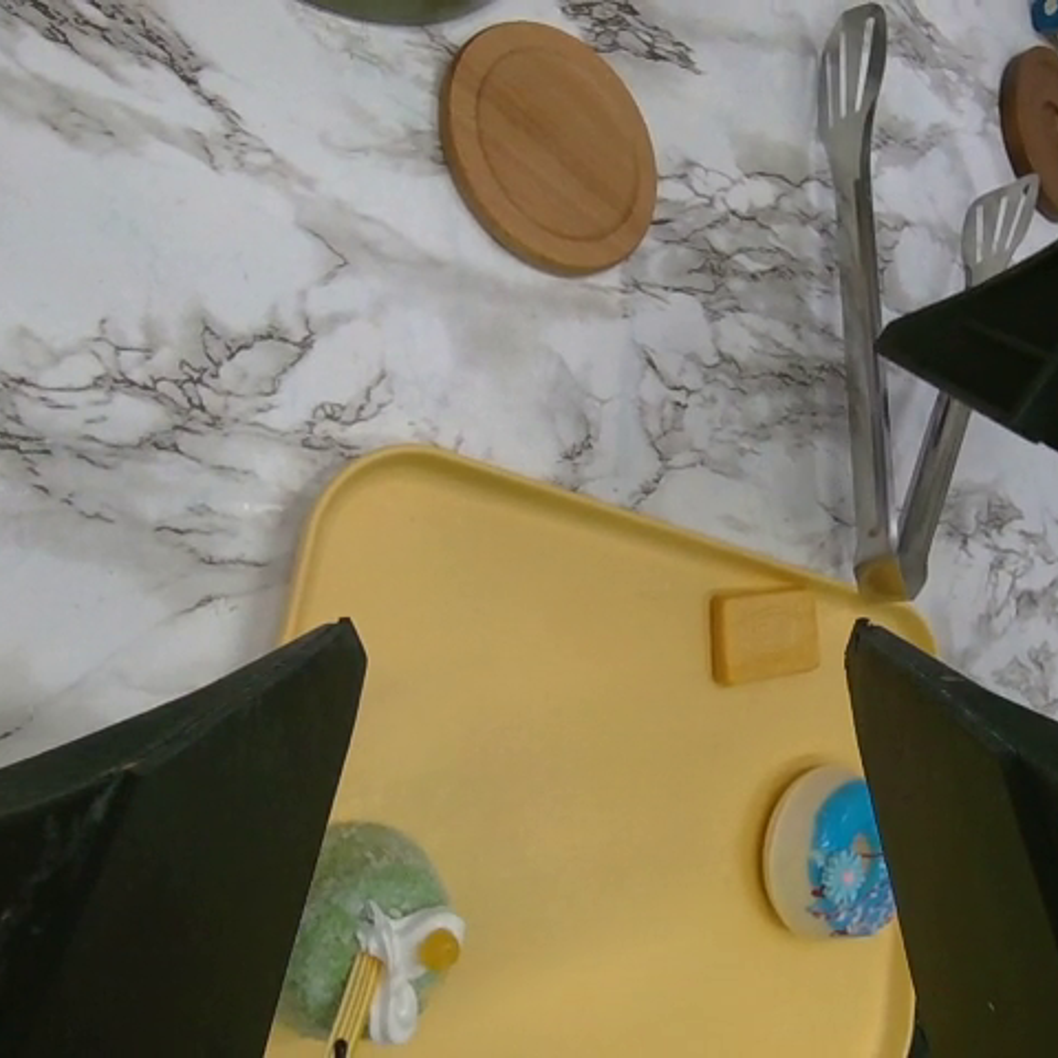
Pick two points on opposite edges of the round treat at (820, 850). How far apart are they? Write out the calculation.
Physical size ≈ 6.1 cm
Edge pixels: (803, 776), (840, 935)
Apparent size = √((840 − 803)² + (935 − 776)²) = 163 px
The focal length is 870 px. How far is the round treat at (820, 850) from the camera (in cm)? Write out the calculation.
Distance from the camera = focal length × physical size / apparent size = 870 × 6.1 / 163 = 32.6 cm
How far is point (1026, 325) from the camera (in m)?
0.28
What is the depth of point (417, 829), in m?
0.26
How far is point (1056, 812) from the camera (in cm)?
7.7
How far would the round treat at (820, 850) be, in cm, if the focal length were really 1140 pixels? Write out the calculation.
Distance from the camera = focal length × physical size / apparent size = 1140 × 6.1 / 163 = 42.7 cm
